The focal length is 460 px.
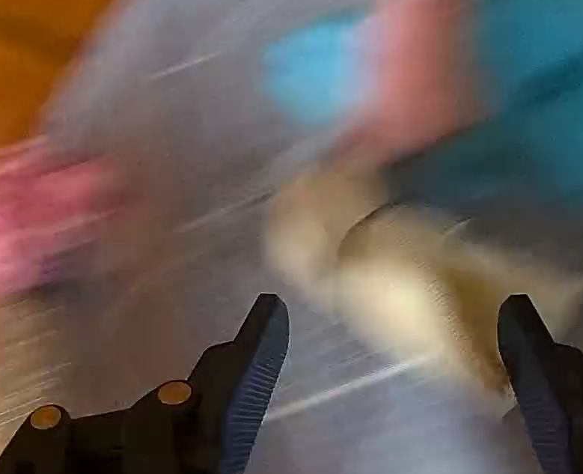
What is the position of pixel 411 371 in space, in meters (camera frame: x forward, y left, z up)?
(0.167, -0.044, -0.052)

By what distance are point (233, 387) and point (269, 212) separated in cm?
14.5

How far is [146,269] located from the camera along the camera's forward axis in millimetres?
302

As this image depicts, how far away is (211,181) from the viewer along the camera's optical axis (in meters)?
0.260

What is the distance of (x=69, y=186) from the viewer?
31.6 centimetres

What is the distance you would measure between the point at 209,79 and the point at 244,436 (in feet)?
0.770

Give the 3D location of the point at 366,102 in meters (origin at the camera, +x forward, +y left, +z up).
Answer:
(0.164, -0.027, 0.049)

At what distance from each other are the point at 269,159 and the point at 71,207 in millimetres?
178

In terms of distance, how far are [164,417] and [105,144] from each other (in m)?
0.339

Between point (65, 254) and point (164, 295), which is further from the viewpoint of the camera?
point (65, 254)

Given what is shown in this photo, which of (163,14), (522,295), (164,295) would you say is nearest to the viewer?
(522,295)

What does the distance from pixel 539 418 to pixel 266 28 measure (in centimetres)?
23.6

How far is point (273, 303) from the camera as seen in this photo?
0.113 metres

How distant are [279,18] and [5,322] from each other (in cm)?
30.5

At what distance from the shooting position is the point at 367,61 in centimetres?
16.1

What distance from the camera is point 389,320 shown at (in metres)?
0.150

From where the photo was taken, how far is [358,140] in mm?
170

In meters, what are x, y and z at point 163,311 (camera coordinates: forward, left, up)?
(0.283, 0.082, -0.048)

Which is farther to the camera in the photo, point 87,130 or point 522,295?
point 87,130

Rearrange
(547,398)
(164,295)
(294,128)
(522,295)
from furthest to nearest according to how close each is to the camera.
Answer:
(164,295)
(294,128)
(522,295)
(547,398)

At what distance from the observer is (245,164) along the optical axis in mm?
242

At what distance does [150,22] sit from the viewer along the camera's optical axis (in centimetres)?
34.1

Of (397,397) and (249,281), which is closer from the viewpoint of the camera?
(397,397)
